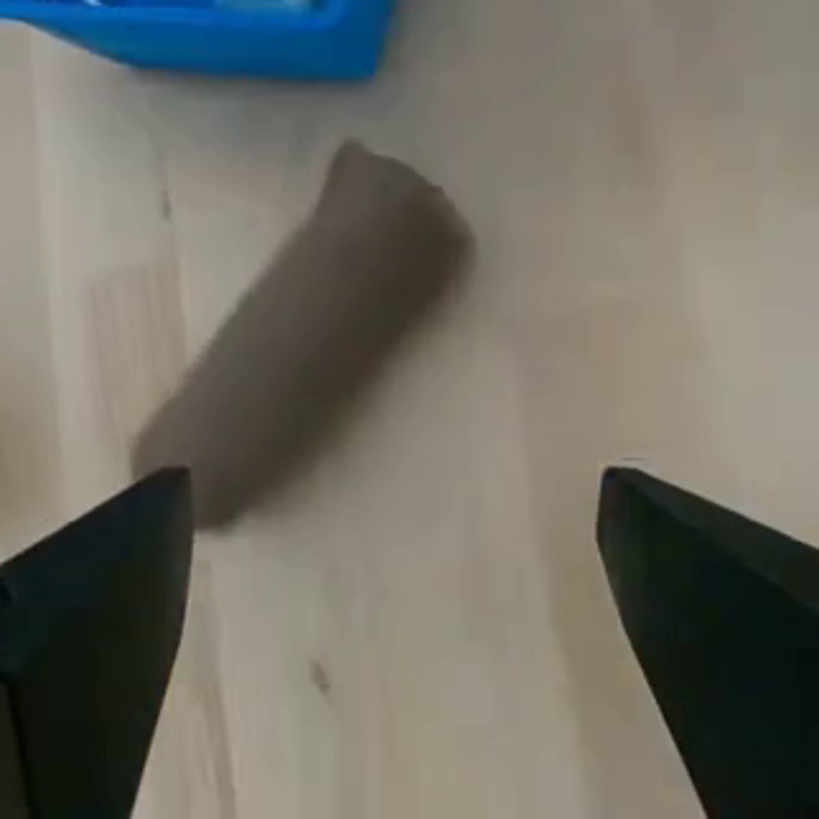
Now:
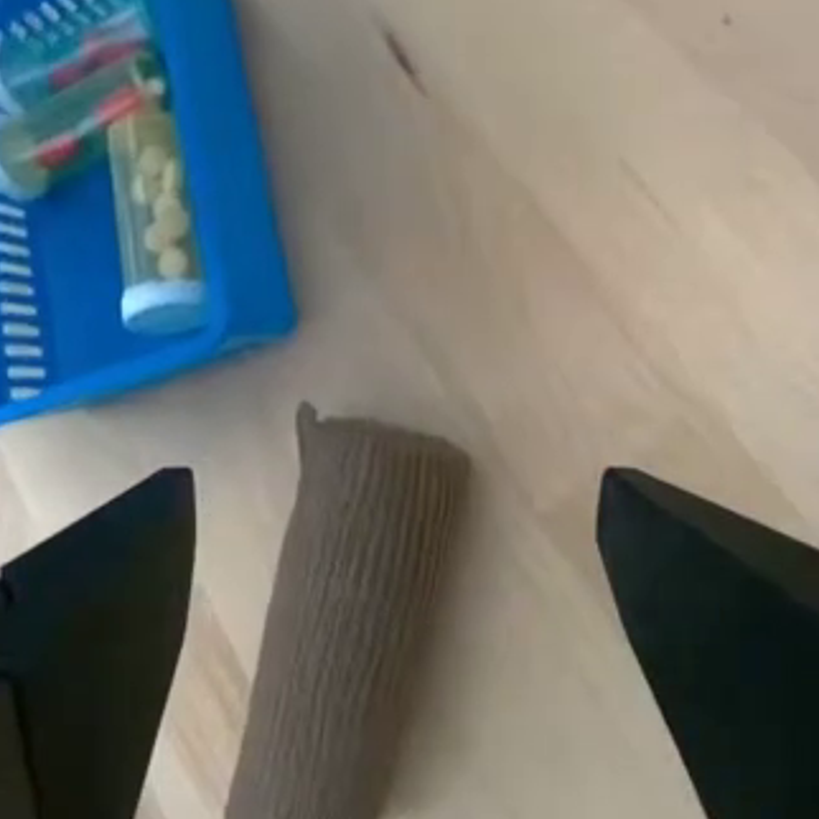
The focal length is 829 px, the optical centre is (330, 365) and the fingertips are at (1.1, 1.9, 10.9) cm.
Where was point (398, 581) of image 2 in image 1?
[365, 316]
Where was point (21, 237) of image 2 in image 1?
out of view
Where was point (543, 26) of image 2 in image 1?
out of view
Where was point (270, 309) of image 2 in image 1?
[359, 47]
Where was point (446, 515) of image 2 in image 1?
[431, 278]
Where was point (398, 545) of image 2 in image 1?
[379, 287]
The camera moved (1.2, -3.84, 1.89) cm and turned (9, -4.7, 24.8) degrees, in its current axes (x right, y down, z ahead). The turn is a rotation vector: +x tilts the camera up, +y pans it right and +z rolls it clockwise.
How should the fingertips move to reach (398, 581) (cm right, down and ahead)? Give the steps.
Match in image 1: (365, 316)
Lens distortion: small
Corrected for the turn = (365, 316) rotated by (-9, 4.7, -24.8) degrees = (436, 418)
Shift in y = 418 - 581 = -163 px
Pixels from centre = 418 - 365 = 53 px
Depth = (focal length * move down - pixels from centre * move ahead) / shift = (829 * (-3.84) - 53 * 1.89) / (-163) = (-3183.36 - 100.17) / (-163) = -3283.53 / (-163) = 20.1 cm
Right of the camera = (x - centre x) * depth / focal length = (398 - 330) * 20.1 / 829 = 1.6 cm
Down from the camera = (y - centre y) * depth / focal length = (581 - 365) * 20.1 / 829 = 5.2 cm
Offset = (right, down, depth) - fingertips = (1.6, 5.2, 20.1) - (1.1, 1.9, 10.9) = (0.5, 3.3, 9.2) cm
Between the fingers? no
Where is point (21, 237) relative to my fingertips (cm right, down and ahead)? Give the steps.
Match in image 1: out of view, so can't triangulate
Depth by eye ~ 27.2 cm
Right of the camera = (x - centre x) * depth / focal length = (21 - 330) * 27.2 / 829 = -10.1 cm
Down from the camera = (y - centre y) * depth / focal length = (237 - 365) * 27.2 / 829 = -4.2 cm
Offset = (right, down, depth) - fingertips = (-10.1, -4.2, 27.2) - (1.1, 1.9, 10.9) = (-11.2, -6.1, 16.3) cm
Between the fingers? no
